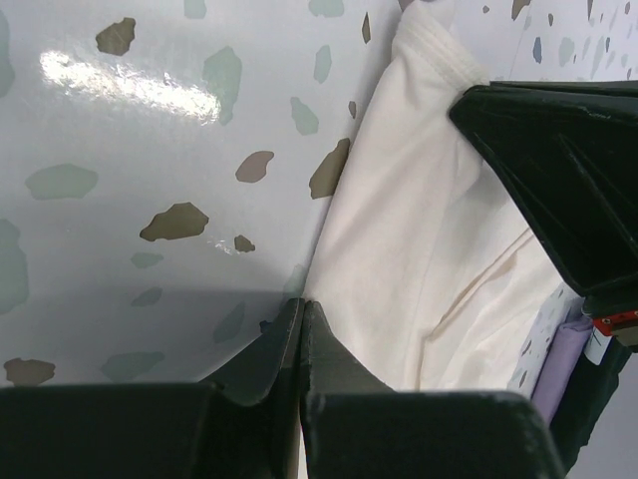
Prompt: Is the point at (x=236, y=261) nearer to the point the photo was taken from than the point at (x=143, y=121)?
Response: no

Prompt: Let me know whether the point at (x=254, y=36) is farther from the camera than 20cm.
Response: no

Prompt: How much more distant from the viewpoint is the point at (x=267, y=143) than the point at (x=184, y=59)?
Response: 2.3cm

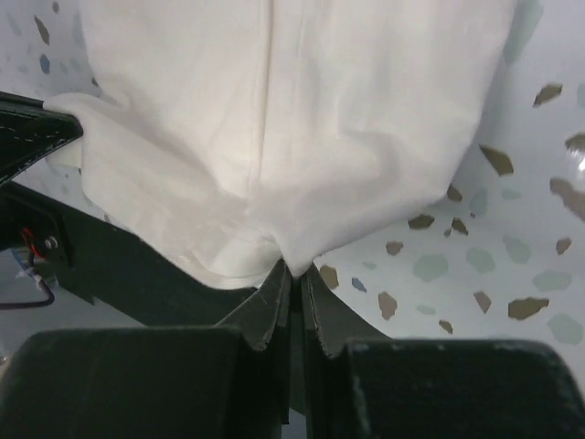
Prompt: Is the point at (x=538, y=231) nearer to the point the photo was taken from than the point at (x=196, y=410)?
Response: no

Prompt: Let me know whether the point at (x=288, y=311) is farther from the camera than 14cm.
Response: no

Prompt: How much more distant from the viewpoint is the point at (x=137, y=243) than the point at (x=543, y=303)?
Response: 14.9cm

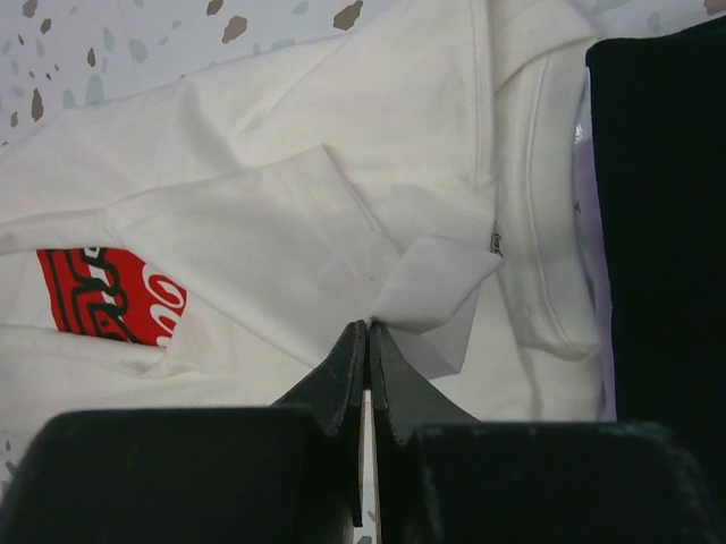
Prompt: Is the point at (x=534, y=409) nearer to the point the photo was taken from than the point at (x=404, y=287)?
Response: no

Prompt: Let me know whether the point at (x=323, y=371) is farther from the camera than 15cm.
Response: no

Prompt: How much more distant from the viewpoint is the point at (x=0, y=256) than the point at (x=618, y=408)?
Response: 21.3cm

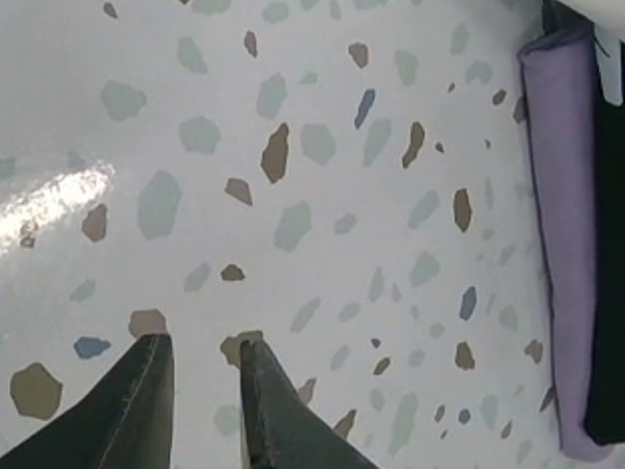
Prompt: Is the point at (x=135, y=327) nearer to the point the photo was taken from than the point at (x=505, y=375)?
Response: yes

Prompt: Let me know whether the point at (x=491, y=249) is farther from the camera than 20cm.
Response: yes

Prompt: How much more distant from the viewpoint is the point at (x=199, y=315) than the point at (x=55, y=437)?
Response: 16.7cm

